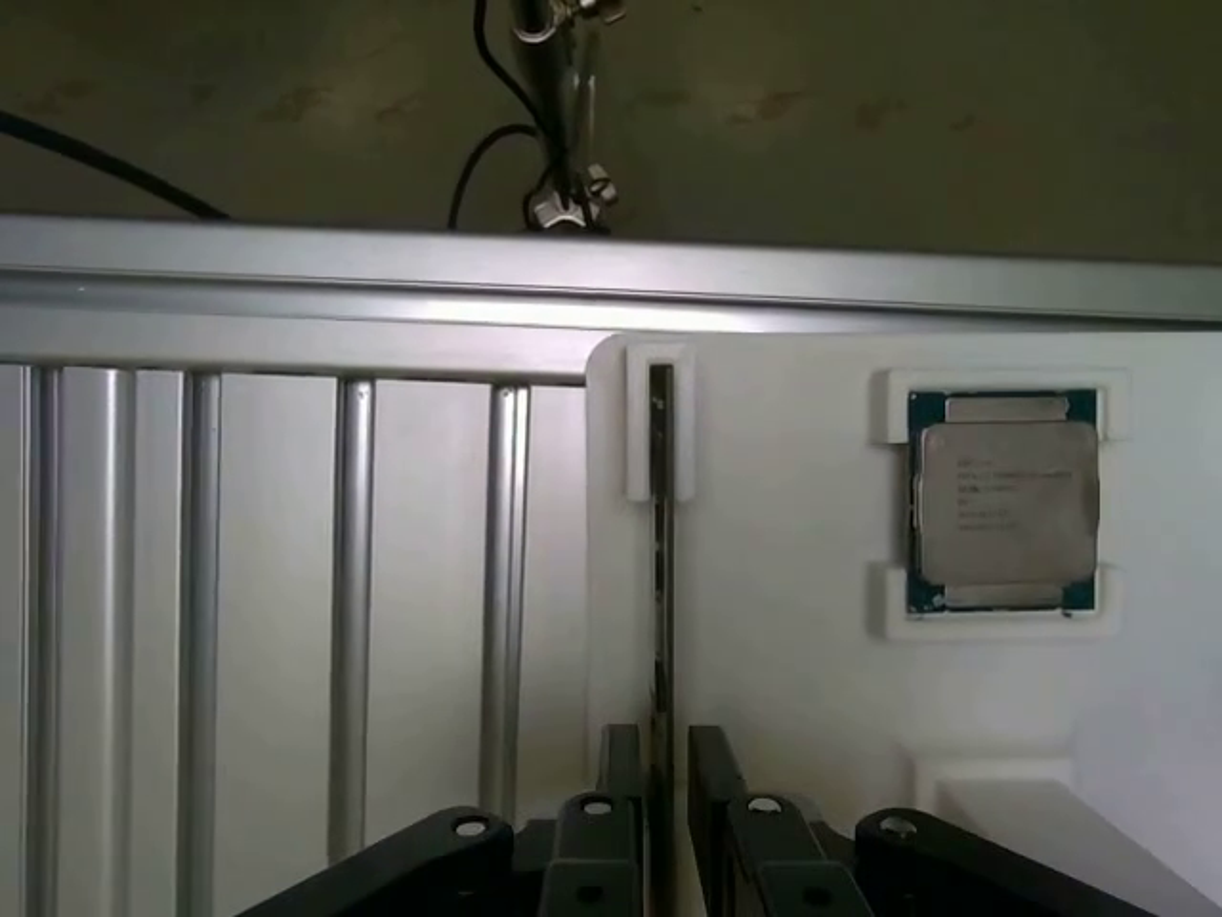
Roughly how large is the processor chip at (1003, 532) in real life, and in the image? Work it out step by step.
True size ≈ 5.1 cm
Edge pixels: (1003, 392), (1003, 608)
Apparent size = 608 - 392 = 216 px
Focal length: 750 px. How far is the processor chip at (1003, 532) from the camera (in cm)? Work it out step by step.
Depth = focal length · true size / apparent size = 750 · 5.1 / 216 = 17.7 cm
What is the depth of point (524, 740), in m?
0.195
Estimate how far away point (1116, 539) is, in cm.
18.6
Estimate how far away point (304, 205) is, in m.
1.052
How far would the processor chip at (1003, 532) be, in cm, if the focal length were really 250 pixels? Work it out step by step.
Depth = focal length · true size / apparent size = 250 · 5.1 / 216 = 5.9 cm
